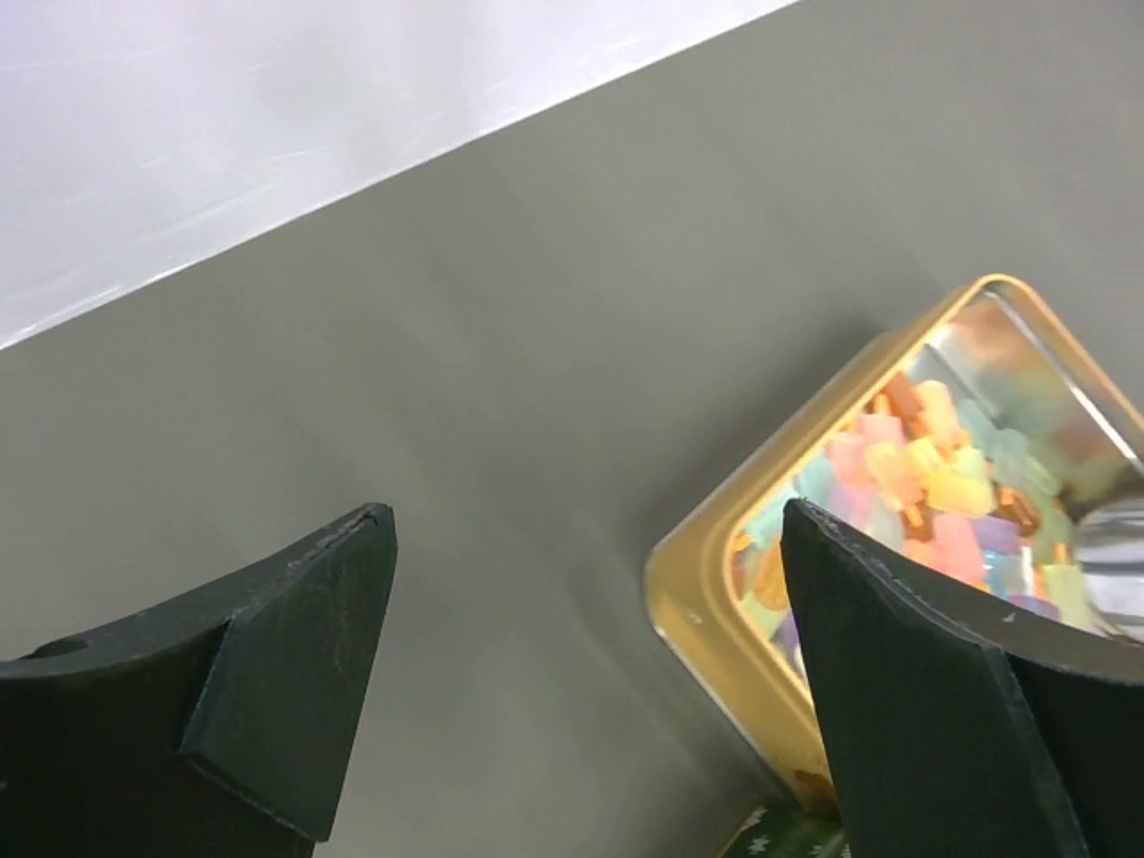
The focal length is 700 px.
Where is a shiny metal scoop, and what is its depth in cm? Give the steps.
Position in the image: (1110, 535)
Edge pixels: (1109, 504), (1109, 624)
Apparent span = 624 - 504 = 120 px
True span ≈ 5.0 cm
Depth = focal length * true span / apparent span = 700 * 5.0 / 120 = 29.2 cm
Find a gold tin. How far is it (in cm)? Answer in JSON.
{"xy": [991, 340], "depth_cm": 28.7}
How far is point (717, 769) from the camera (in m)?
0.231
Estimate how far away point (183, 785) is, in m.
0.074
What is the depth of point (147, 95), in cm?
17.4
